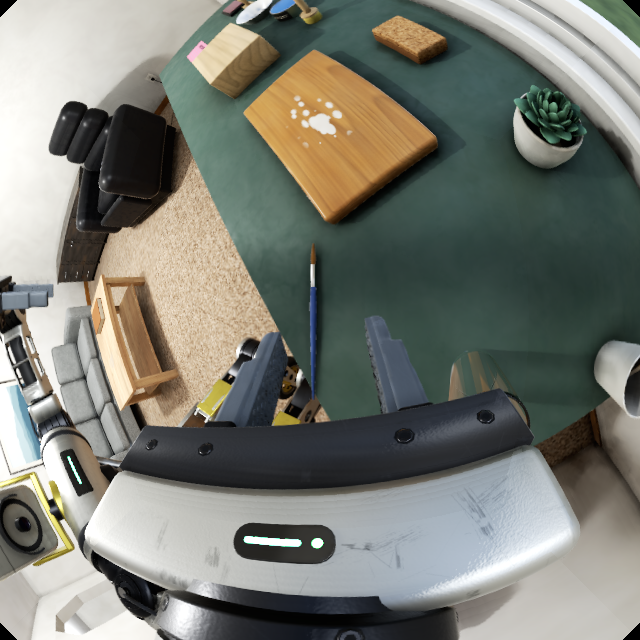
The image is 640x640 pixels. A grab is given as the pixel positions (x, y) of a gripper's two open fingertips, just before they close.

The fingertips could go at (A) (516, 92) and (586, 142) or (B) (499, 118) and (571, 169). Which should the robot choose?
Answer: A

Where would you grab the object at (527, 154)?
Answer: [[515, 92], [585, 142]]

